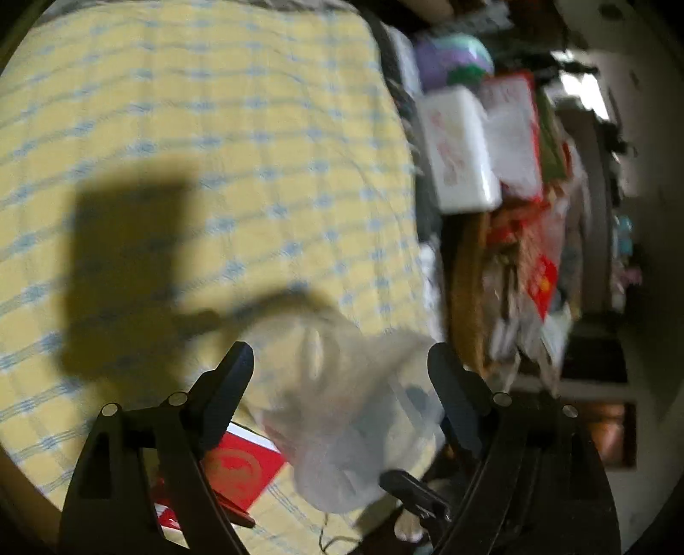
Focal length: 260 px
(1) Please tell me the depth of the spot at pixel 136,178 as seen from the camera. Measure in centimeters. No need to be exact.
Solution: About 11 cm.
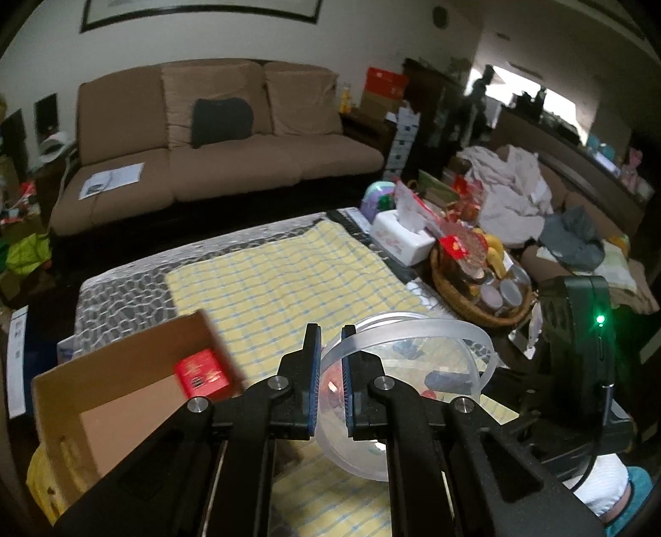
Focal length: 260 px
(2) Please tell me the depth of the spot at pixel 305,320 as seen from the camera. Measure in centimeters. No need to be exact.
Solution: About 53 cm.
